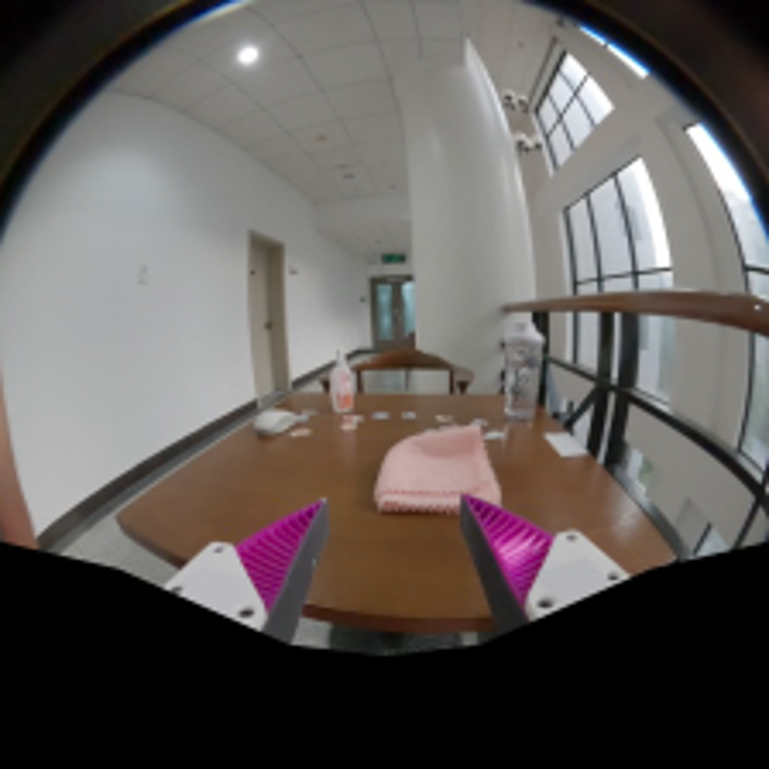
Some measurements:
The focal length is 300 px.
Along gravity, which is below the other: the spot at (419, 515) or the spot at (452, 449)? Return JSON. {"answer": "spot at (419, 515)"}
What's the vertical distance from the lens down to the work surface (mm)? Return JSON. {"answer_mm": 219}
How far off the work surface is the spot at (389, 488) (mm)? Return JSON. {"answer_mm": 19}
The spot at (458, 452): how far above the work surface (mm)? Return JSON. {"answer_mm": 28}
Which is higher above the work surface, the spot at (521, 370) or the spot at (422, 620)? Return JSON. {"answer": "spot at (521, 370)"}
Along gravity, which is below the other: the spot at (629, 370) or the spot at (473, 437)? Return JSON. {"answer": "spot at (473, 437)"}
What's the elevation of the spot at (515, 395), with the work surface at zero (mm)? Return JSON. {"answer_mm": 55}
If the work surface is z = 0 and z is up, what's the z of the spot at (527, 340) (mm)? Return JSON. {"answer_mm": 168}
